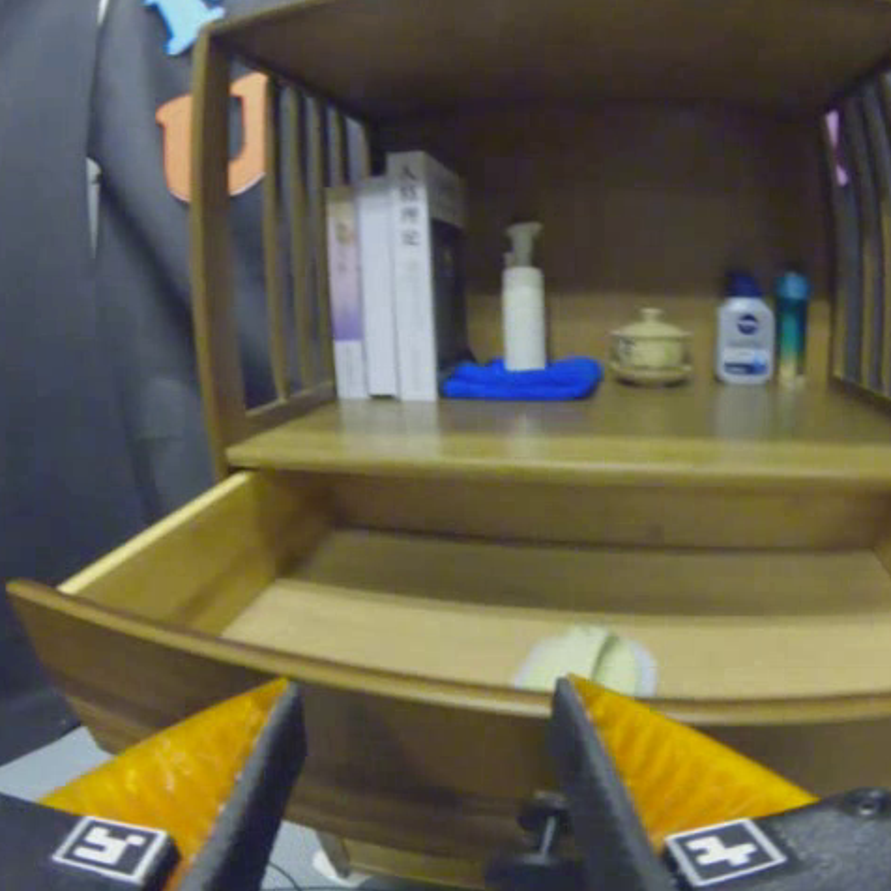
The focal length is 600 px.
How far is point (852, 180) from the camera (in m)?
0.43
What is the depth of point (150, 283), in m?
1.05
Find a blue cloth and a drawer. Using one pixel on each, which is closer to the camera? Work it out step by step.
Blue cloth: pixel (569, 379), depth ≈ 53.9 cm
Drawer: pixel (878, 650), depth ≈ 28.7 cm
Comparison: 28.7 < 53.9
Closer to the camera: drawer
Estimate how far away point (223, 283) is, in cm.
39.4
